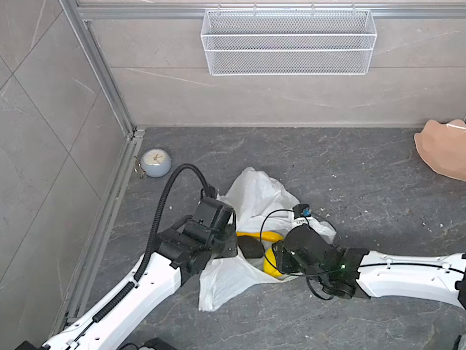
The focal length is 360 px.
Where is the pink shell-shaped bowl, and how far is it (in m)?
(458, 152), 1.141 m
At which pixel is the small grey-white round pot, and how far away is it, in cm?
(154, 162), 108.1 cm
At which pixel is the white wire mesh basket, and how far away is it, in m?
(347, 46), 0.896 m
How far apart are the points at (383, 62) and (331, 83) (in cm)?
16.8
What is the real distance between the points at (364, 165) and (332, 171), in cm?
10.4
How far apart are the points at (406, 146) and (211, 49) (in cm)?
68.9
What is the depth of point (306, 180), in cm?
109.0
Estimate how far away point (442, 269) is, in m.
0.504
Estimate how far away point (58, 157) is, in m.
0.902
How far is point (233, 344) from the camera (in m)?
0.802
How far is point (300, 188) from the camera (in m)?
1.068
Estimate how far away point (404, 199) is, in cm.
104.5
